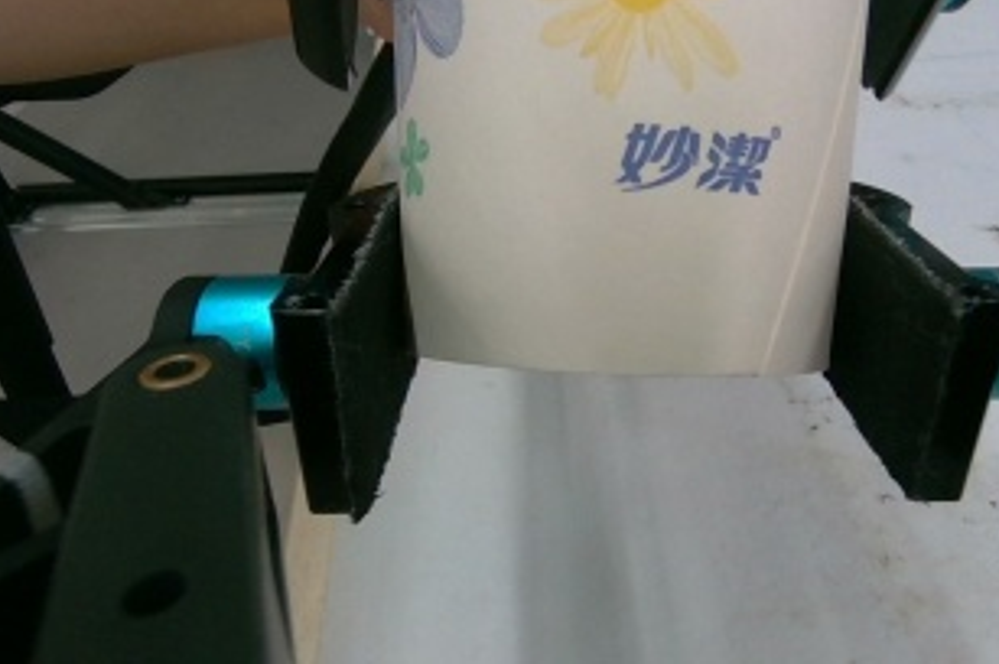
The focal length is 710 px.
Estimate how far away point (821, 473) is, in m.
0.204
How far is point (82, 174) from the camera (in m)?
1.413
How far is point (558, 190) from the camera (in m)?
0.074
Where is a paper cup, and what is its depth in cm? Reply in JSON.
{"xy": [629, 40], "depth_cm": 6.9}
